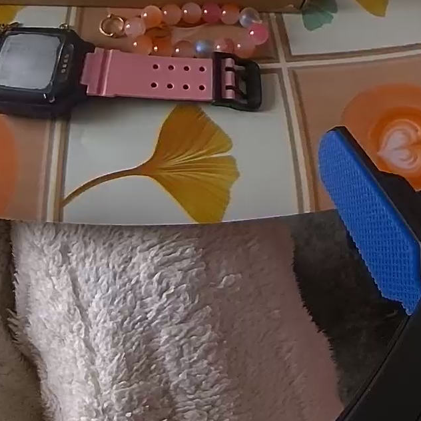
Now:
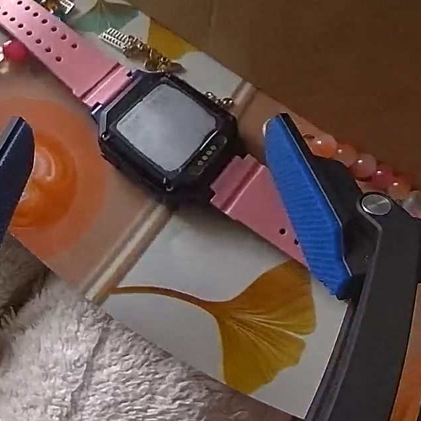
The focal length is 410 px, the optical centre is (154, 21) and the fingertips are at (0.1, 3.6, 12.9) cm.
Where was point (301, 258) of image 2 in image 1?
[182, 95]
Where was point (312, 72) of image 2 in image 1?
out of view
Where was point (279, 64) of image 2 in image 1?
out of view
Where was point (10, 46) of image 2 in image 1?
out of view
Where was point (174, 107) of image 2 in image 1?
[25, 45]
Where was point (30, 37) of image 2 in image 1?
out of view
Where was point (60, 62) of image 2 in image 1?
out of view
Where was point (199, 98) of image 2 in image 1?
[40, 31]
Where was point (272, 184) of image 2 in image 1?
[125, 57]
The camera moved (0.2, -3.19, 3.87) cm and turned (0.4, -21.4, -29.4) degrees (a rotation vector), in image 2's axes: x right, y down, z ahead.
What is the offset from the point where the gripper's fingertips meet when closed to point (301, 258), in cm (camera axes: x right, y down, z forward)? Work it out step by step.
In image 1: (182, 95)
Lens distortion: too large to triangulate
Depth ~ 11.6 cm
Right of the camera ~ 5.0 cm
Down from the camera ~ 8.1 cm
From the fingertips = (right, down, depth) - fingertips = (5.0, 8.1, 11.6) - (0.1, 3.6, 12.9) = (4.9, 4.5, -1.3) cm
Between the fingers? no
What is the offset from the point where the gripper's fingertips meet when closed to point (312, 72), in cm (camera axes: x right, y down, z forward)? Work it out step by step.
In image 1: out of view, so can't triangulate
Depth ~ 13.3 cm
Right of the camera ~ 5.5 cm
Down from the camera ~ 1.7 cm
From the fingertips = (right, down, depth) - fingertips = (5.5, 1.7, 13.3) - (0.1, 3.6, 12.9) = (5.4, -1.9, 0.4) cm
Between the fingers? no
